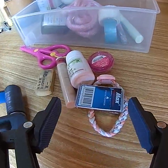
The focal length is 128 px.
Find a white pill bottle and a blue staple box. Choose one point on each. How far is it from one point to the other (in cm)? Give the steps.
White pill bottle: pixel (78, 68), depth: about 14.9 cm
Blue staple box: pixel (100, 99), depth: about 13.4 cm
Difference in the image plane: about 4.1 cm
Depth difference = 14.9 - 13.4 = 1.5 cm
Distance = sqrt(difference in the image plane^2 + depth difference^2) = sqrt(4.1^2 + 1.5^2) = 4.4 cm
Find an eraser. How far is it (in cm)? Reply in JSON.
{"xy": [45, 83], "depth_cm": 16.3}
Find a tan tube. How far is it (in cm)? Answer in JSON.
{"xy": [65, 88], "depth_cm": 14.8}
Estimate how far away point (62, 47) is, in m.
0.224
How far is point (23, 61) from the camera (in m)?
0.223
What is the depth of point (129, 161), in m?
0.094
